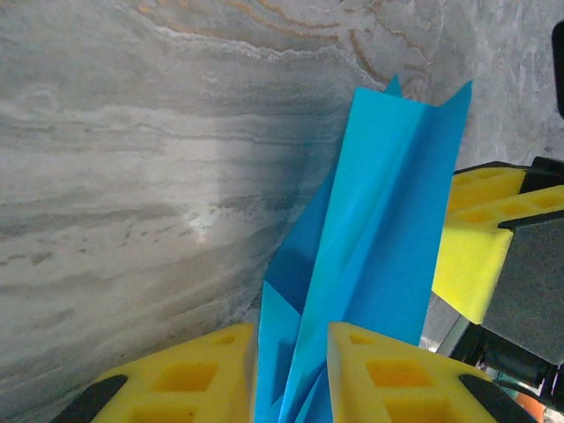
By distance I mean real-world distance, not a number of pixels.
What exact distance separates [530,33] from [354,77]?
25.9 centimetres

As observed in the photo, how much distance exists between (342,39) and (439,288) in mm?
89

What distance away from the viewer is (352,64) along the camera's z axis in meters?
0.111

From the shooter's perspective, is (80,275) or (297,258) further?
(297,258)

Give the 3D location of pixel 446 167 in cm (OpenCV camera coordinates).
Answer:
(4.7, -1.3, 10.2)

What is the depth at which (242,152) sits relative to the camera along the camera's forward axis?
8.6 centimetres

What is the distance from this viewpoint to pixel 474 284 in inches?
4.45

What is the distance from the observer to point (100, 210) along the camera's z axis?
6.4 centimetres

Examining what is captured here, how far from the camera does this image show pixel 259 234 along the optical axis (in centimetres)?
9.7

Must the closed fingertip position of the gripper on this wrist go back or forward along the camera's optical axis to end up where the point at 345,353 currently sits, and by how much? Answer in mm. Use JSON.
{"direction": "back", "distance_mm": 21}

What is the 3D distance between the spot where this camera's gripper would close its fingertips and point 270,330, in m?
0.013

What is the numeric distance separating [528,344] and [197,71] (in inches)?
5.30

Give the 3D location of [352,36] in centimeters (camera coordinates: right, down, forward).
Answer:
(2.0, -5.5, 10.7)

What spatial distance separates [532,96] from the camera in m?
0.342

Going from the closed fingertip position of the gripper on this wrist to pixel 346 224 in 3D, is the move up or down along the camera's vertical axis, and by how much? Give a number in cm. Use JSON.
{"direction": "up", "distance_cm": 3.1}

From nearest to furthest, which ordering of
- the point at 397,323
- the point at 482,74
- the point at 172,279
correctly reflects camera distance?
the point at 172,279 < the point at 397,323 < the point at 482,74

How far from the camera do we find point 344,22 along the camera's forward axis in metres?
0.103

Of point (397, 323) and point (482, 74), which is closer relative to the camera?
point (397, 323)

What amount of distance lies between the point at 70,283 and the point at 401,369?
0.219 ft

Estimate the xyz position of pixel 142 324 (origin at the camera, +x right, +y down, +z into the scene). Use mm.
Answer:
(-32, 25, 76)

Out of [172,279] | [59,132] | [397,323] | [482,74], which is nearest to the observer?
[59,132]

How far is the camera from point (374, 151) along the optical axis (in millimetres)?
101

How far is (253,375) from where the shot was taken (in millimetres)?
83

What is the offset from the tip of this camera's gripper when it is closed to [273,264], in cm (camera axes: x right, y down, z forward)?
(-0.5, -1.9, 1.1)

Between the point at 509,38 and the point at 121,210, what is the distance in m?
0.277

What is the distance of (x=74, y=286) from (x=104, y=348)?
1.6 centimetres

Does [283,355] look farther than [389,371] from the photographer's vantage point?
Yes
